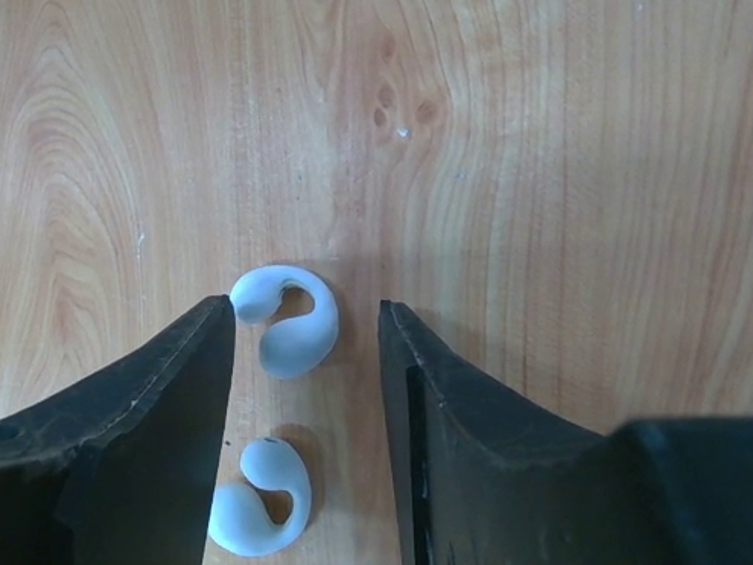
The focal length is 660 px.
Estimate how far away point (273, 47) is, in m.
0.168
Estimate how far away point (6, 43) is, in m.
0.202
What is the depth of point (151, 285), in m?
0.178
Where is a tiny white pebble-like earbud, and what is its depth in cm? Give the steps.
Position in the image: (247, 532)
Edges: (229, 551), (298, 456)
Size in pixels = √((298 − 229)² + (551 − 456)²) = 117 px
Real size ≈ 2.7 cm
Distance from the camera = focal length × real size ÷ size in pixels = 660 × 2.7 ÷ 117 = 15.2 cm
